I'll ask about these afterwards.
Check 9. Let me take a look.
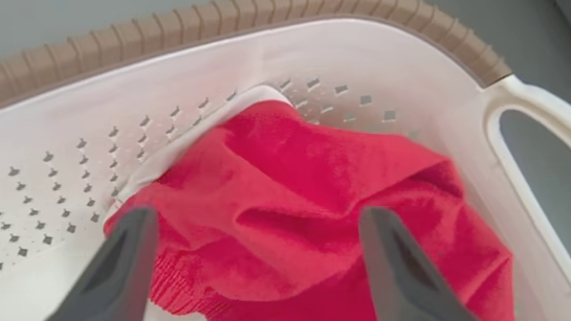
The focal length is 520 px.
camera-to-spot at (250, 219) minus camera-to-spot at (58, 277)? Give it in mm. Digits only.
-78
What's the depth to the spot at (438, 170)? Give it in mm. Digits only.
195
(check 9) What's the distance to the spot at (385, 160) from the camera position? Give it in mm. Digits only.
190
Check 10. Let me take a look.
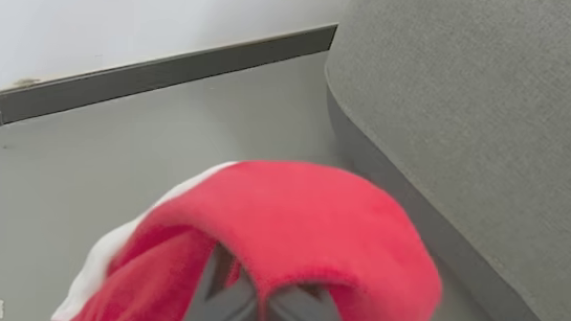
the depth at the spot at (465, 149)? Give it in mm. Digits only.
432
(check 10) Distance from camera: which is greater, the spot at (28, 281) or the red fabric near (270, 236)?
spot at (28, 281)
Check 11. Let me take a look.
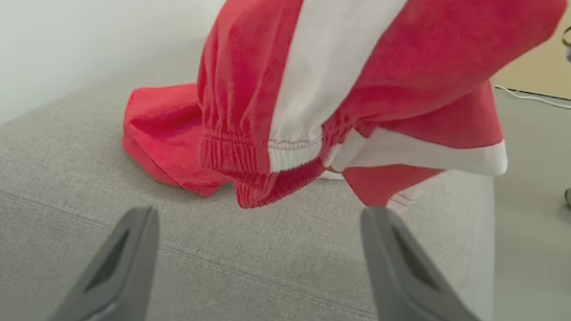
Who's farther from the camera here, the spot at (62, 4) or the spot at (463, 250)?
spot at (62, 4)
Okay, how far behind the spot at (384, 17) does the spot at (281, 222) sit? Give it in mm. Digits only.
253
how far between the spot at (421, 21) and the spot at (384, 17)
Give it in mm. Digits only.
12
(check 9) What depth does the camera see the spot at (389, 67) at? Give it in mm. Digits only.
207
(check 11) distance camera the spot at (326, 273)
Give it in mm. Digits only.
384
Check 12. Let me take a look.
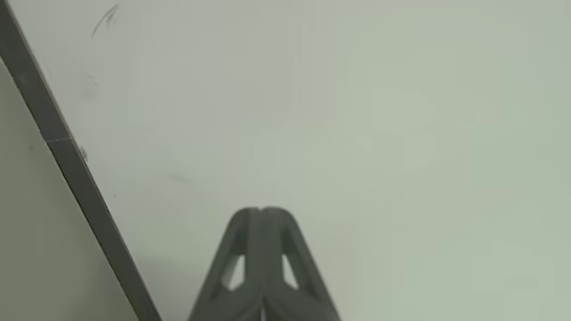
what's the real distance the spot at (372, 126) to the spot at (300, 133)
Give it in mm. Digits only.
99
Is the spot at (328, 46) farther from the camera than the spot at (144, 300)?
no
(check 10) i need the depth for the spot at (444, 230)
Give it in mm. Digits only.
489
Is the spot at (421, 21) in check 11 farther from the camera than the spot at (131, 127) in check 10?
no
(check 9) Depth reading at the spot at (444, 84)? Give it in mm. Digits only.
201
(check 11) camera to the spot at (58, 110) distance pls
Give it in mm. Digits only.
550
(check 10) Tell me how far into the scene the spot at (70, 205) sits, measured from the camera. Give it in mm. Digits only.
499
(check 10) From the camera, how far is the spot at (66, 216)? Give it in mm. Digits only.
489
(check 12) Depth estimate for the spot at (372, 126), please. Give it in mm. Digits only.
698
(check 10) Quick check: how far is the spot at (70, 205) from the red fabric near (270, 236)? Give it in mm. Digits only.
464
